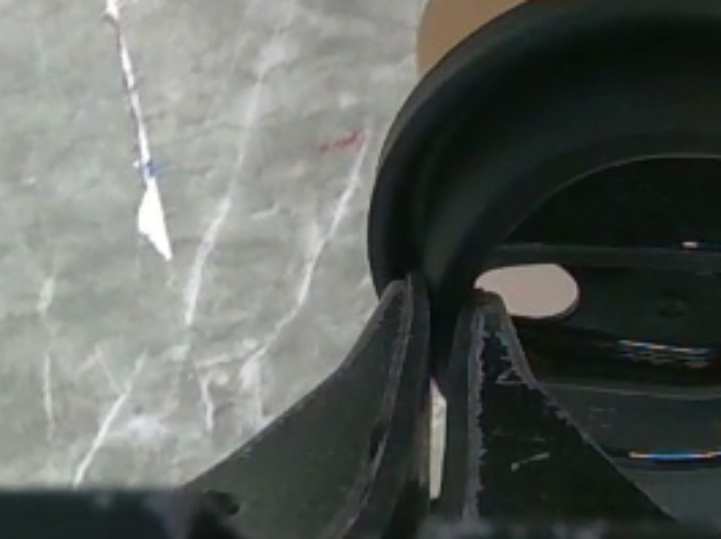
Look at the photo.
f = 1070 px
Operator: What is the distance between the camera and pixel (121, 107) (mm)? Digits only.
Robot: 263
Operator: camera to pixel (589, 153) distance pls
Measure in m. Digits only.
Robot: 0.13
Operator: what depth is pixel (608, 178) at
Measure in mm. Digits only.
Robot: 133
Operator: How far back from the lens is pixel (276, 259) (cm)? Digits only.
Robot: 29
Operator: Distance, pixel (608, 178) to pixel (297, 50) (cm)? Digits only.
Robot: 14
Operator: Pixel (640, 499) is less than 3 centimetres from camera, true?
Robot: Nope.
